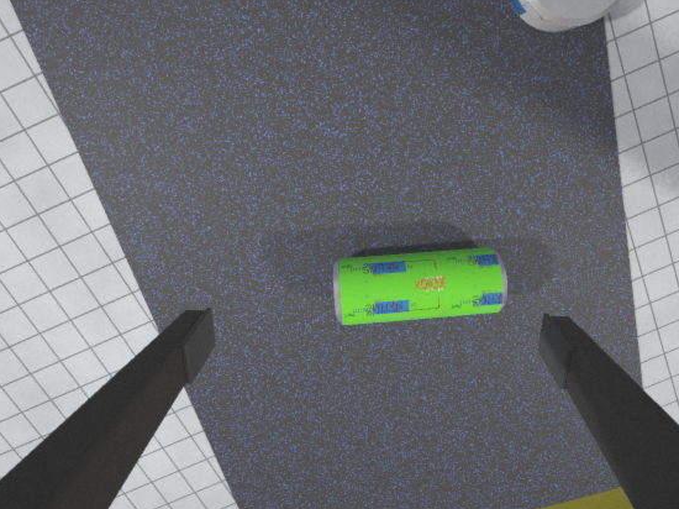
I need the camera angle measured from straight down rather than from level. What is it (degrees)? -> 20
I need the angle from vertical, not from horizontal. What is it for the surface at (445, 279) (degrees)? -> 59
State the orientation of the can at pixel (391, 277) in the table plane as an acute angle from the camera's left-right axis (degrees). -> 5
